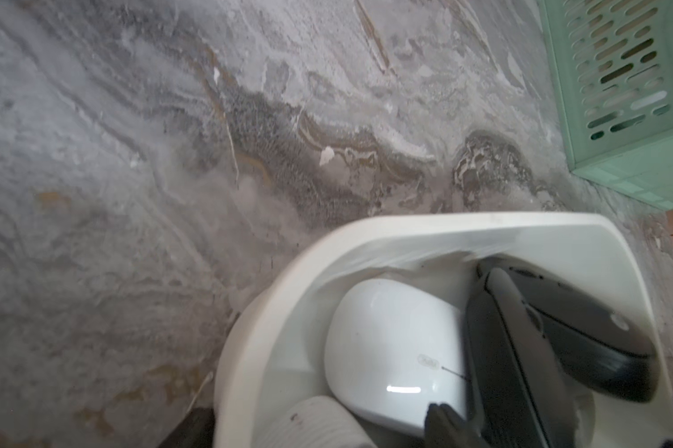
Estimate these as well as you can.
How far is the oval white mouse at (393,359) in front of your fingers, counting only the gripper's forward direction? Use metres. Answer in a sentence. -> Looking down the gripper's axis, the fingertips are behind the oval white mouse at (393,359) by 0.025 metres.
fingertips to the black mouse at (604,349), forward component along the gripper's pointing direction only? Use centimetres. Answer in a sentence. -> The black mouse at (604,349) lies ahead of the gripper tips, along the gripper axis, by 4.6 centimetres.
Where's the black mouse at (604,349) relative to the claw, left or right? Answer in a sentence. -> Compared with the jaws, the black mouse at (604,349) is off to the right.
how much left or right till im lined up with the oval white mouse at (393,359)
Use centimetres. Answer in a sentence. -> For the fingers to line up with the oval white mouse at (393,359), the hand should shift 2.8 centimetres to the right.
